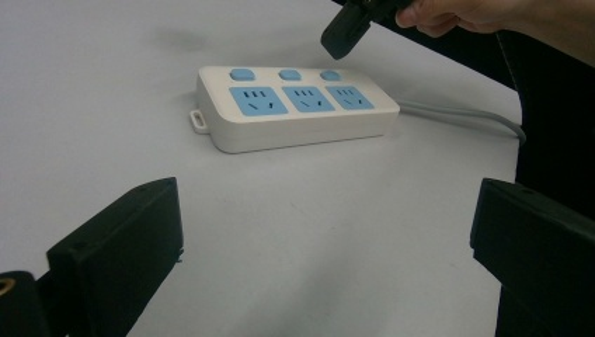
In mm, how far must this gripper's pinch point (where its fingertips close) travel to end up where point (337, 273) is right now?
77

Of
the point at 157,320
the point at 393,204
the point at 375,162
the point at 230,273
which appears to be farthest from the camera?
the point at 375,162

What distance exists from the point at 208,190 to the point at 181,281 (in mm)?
59

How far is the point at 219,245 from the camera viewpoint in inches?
6.34

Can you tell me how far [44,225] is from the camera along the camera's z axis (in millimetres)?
143

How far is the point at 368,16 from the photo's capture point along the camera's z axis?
0.862 ft

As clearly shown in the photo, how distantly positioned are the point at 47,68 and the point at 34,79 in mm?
17

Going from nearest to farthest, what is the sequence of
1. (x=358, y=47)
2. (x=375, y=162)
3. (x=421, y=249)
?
(x=421, y=249) < (x=375, y=162) < (x=358, y=47)

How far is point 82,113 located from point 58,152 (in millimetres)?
39

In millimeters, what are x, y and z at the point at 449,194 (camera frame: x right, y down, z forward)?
(126, 22, 249)

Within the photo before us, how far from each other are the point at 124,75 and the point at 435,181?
27.2 cm

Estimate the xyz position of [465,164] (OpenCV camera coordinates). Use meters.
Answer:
(0.161, -0.003, 0.288)

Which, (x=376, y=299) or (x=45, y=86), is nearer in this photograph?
(x=376, y=299)

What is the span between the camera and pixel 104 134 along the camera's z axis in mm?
194

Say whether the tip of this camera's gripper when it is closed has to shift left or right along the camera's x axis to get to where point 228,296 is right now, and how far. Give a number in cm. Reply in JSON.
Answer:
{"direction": "left", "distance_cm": 4.3}

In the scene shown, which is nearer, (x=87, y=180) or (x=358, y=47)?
(x=87, y=180)

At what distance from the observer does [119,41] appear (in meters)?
0.279

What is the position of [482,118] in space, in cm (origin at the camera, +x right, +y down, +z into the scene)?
(23.5, -6.2, 38.1)

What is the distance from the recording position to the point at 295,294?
0.153m

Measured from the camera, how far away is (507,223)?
75 mm

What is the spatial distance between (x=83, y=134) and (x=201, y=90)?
8.0 centimetres

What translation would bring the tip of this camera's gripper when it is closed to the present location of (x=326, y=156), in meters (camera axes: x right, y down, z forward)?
(0.013, -0.016, 0.127)

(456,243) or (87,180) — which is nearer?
(87,180)

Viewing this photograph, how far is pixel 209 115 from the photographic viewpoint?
8.29 inches

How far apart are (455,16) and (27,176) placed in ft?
1.144

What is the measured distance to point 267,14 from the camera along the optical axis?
0.436 metres

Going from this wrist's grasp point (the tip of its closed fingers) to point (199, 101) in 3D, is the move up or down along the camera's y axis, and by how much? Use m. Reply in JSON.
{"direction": "up", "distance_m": 0.056}
